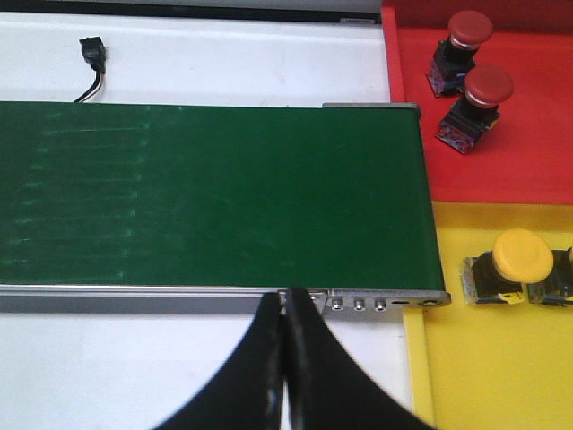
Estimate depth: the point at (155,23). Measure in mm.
It's 480 mm away.

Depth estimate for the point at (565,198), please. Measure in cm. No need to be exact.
Roughly 36 cm from the viewpoint.

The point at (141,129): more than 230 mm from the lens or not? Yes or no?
yes

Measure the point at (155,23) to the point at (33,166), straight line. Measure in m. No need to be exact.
I get 0.24 m.

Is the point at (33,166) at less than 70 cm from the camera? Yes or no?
yes

